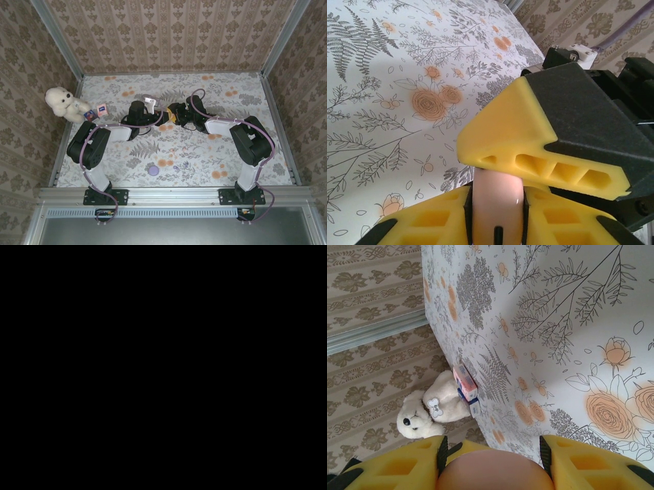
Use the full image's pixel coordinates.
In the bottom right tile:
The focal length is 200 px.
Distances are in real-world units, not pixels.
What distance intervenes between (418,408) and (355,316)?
0.331 m

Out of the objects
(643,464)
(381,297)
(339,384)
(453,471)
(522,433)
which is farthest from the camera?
(339,384)

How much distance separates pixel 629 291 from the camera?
10.8 cm

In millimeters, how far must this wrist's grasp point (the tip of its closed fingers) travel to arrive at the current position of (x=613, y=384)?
99

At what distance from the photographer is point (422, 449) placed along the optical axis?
0.076 metres

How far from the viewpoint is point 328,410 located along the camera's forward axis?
581 mm

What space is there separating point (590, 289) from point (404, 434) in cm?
59.6

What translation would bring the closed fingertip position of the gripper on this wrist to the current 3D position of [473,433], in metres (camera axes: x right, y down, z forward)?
(-0.064, 0.190, 0.580)

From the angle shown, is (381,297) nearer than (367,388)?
Yes

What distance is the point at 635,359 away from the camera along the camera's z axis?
119 millimetres

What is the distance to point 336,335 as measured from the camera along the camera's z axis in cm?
61.1

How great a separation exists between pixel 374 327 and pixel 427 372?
0.226 m

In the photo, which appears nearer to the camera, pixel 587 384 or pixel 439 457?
pixel 439 457

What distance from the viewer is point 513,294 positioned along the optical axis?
199 mm

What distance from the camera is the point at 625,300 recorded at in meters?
0.111

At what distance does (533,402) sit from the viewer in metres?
0.252

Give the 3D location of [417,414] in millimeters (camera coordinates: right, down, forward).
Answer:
(-201, 126, 535)

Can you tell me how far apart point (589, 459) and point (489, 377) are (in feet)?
0.942

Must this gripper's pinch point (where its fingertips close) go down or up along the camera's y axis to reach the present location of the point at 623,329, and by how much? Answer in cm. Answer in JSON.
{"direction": "up", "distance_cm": 5.9}

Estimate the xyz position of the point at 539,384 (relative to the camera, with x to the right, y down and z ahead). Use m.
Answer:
(0.053, 0.019, 0.223)

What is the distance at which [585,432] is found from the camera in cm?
18.7

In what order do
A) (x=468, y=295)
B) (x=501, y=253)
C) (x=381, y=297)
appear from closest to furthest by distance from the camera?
(x=501, y=253), (x=468, y=295), (x=381, y=297)

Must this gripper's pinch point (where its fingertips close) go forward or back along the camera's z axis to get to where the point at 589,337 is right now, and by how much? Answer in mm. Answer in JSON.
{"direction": "forward", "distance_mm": 48}

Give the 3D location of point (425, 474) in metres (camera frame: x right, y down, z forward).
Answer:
(-0.022, 0.035, 0.065)

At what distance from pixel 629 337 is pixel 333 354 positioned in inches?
30.27

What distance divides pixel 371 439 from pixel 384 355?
0.880 feet
